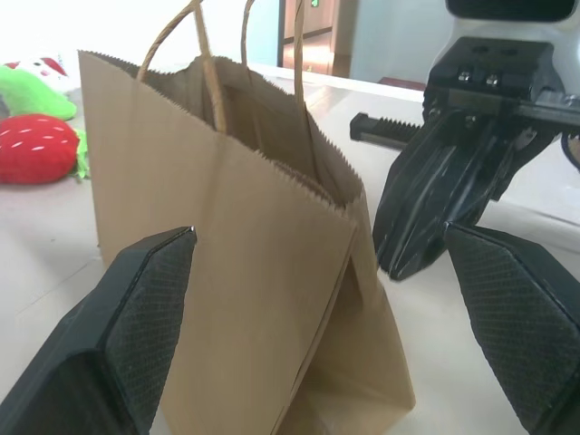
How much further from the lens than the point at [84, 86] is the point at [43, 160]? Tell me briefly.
I'd say 13.6 cm.
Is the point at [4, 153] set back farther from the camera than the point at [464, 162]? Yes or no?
yes
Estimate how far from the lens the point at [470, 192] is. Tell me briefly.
It's 11.8 cm away.
